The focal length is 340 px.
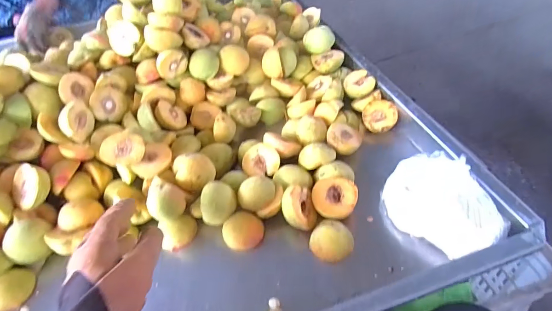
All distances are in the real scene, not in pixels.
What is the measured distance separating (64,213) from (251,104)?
1.227 ft

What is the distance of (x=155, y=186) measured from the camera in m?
0.50

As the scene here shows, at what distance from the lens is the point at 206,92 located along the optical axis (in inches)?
27.31

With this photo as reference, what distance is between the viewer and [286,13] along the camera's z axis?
0.96 metres

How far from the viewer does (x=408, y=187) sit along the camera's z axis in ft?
1.63

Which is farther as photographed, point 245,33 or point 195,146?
point 245,33

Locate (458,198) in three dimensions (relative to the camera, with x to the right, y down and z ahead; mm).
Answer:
(238, 57, 445)

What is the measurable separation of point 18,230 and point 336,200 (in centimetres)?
46.5

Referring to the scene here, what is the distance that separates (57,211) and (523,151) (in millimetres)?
1531

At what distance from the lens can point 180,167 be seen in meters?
0.52

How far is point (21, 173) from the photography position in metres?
0.52

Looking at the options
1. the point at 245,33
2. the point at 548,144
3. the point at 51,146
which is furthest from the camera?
the point at 548,144

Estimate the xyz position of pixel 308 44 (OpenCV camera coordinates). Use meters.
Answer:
(0.072, -0.245, 0.760)

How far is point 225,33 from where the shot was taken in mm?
740

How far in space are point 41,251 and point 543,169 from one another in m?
1.57

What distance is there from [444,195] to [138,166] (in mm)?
463

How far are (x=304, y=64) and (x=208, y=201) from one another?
0.40 m

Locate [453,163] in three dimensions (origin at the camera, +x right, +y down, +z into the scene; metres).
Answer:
(0.242, 0.011, 0.466)

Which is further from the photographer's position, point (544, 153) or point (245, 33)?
point (544, 153)

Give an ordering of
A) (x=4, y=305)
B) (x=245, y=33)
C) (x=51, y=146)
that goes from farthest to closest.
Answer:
1. (x=245, y=33)
2. (x=51, y=146)
3. (x=4, y=305)

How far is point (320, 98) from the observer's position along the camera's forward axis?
0.66 m

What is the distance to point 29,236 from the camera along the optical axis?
50.2 centimetres

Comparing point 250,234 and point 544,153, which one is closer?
point 250,234
